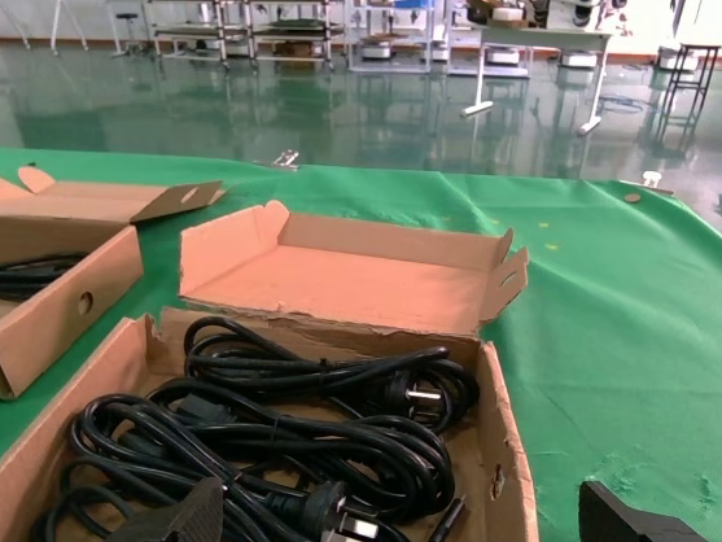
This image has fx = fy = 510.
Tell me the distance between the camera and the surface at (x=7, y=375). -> The surface at (x=7, y=375) sits about 34.1 centimetres away.
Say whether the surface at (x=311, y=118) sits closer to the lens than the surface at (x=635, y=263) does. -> Nope.
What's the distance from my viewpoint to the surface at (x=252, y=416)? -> The surface at (x=252, y=416) sits about 30.7 centimetres away.
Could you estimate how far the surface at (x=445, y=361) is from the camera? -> Close to 31.7 centimetres.
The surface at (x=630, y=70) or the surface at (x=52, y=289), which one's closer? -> I'd say the surface at (x=52, y=289).
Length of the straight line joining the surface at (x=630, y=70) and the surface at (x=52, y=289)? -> It comes to 503.0 centimetres.
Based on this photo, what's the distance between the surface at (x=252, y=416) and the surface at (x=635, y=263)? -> Best guess: 39.8 centimetres.
